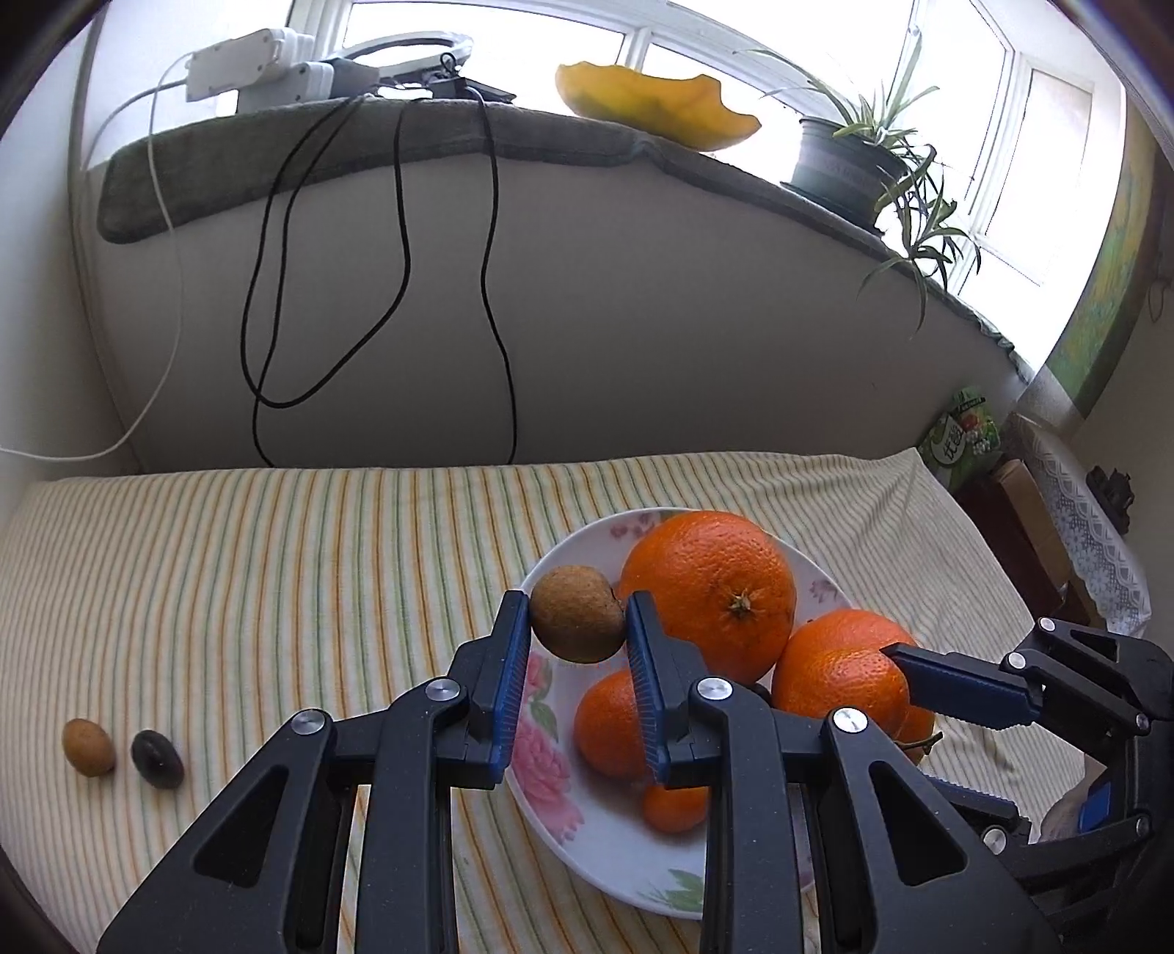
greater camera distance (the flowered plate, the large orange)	the large orange
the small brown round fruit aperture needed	24mm
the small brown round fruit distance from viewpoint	109mm
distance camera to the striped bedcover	164mm
